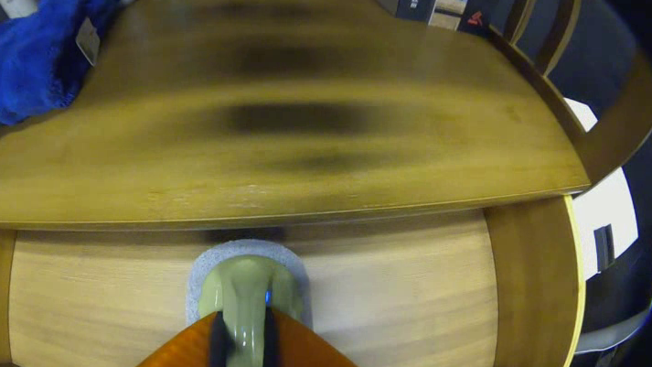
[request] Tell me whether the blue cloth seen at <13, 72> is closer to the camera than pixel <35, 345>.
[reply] Yes
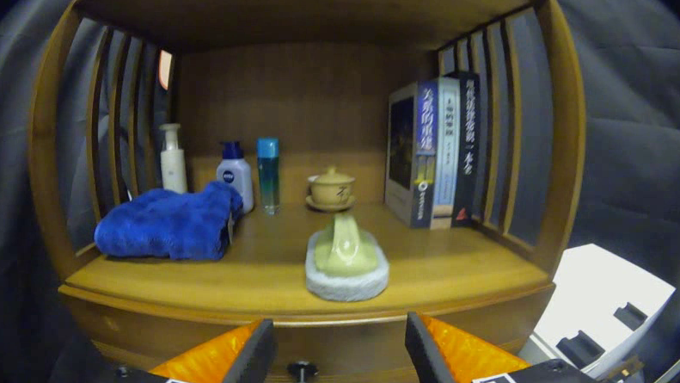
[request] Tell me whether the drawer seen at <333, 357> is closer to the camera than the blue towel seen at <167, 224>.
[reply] Yes
